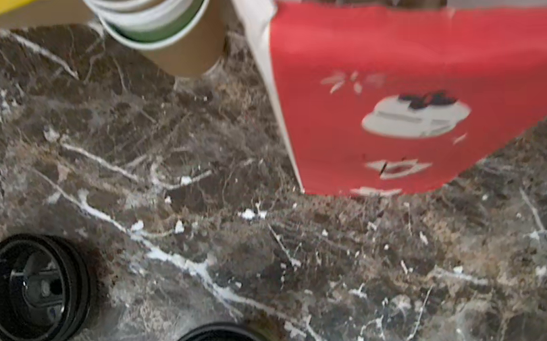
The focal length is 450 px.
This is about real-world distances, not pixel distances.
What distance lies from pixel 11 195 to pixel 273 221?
0.827ft

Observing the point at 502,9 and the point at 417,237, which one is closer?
the point at 502,9

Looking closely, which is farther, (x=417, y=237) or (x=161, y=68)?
(x=161, y=68)

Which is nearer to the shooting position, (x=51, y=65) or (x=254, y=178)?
(x=254, y=178)

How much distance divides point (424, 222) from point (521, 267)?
0.265ft

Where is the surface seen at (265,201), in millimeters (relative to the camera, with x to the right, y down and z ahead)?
(-7, 28, 393)

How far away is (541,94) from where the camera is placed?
16.4 cm

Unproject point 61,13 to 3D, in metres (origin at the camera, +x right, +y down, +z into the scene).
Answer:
(-0.188, -0.125, 0.424)

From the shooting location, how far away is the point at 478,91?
163mm

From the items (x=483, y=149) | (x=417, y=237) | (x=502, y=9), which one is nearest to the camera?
(x=502, y=9)

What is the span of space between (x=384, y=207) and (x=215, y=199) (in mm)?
145

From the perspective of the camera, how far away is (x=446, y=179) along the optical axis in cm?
31.0

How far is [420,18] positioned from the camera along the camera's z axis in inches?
5.71

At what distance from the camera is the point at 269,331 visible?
14.59 inches

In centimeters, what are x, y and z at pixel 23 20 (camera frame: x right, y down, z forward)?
(-22.8, -12.3, 43.5)

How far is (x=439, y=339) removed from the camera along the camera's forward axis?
352mm

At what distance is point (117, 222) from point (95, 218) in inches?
0.86

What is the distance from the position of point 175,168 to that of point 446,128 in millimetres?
265

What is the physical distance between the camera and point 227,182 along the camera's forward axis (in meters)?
0.400

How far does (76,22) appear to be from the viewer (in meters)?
0.444

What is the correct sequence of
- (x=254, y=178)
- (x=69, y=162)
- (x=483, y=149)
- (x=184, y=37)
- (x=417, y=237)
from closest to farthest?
(x=483, y=149)
(x=184, y=37)
(x=417, y=237)
(x=254, y=178)
(x=69, y=162)

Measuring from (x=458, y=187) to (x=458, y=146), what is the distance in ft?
0.537

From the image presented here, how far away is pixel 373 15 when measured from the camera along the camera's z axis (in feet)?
0.476
